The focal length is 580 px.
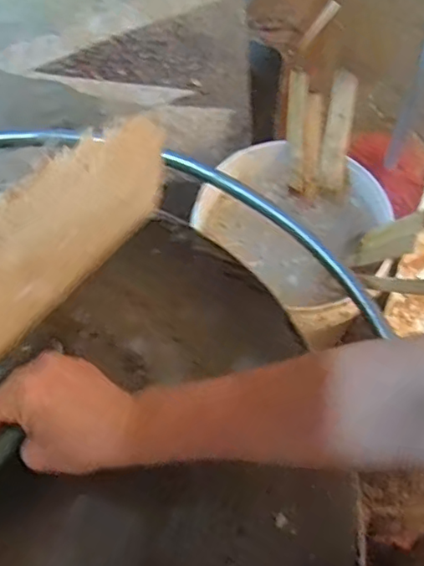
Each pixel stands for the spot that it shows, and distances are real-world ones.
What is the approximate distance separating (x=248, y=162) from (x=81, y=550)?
0.587 meters

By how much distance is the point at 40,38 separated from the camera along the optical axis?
0.772 m

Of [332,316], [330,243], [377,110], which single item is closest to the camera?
[332,316]

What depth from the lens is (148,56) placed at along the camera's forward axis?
2.776ft

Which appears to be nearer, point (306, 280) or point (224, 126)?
point (306, 280)

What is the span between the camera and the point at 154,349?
0.545 meters

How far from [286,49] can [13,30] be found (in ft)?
1.768

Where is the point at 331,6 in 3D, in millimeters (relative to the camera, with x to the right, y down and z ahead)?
(288, -668, 1327)

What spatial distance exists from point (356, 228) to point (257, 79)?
473 millimetres

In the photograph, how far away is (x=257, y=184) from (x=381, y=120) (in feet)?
3.517

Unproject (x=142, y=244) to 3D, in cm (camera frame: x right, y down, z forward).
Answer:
(-7.1, -4.2, 60.2)

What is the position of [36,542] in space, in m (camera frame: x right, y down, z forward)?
(-0.134, 0.198, 0.475)

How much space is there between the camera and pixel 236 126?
99.5 cm

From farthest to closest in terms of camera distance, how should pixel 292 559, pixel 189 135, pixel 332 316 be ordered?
pixel 189 135
pixel 332 316
pixel 292 559

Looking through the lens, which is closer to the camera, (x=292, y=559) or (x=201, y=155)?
(x=292, y=559)

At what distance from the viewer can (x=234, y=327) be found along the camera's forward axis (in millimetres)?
555

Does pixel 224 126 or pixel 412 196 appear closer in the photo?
pixel 224 126

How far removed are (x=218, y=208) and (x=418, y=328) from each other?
0.342 metres

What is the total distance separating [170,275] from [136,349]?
86mm

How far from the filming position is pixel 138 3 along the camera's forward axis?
0.780m

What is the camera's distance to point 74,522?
0.481 metres

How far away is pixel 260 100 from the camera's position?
1.187 metres

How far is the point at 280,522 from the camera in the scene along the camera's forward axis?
19.02 inches
